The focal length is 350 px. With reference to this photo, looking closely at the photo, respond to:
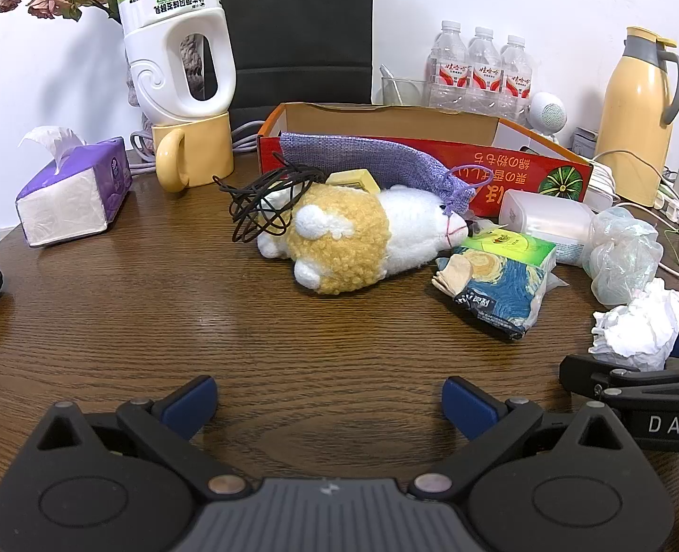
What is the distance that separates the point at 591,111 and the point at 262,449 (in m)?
0.824

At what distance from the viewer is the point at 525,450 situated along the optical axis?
7.8 cm

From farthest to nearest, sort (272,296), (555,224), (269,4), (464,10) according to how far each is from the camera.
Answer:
(464,10) > (269,4) > (555,224) > (272,296)

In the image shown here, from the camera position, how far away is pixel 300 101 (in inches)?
18.83

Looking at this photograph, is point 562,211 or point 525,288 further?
point 562,211

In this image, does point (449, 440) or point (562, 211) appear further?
point (562, 211)

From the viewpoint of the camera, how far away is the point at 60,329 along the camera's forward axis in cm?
17.8

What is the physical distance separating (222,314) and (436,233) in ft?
0.450

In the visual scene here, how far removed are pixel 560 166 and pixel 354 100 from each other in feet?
1.011

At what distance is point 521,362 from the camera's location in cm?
16.8

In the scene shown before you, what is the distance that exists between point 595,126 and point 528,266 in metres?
0.663

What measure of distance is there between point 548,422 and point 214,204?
12.75 inches

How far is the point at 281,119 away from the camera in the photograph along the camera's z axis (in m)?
0.398

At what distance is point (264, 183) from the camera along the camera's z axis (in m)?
0.214

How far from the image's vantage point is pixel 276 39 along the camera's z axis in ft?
1.396

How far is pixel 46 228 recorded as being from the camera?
254 mm

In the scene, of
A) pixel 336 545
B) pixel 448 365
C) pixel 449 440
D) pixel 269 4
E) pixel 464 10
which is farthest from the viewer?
pixel 464 10

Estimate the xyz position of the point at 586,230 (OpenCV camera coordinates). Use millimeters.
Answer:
(199, -40, 232)

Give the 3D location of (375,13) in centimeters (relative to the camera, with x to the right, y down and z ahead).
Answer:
(6.5, -45.2, 48.1)

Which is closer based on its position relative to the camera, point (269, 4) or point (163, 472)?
point (163, 472)

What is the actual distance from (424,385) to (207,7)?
0.392 m

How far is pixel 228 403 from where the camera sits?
147 mm

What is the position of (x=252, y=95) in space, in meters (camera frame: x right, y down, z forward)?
(-0.129, -0.273, 0.471)
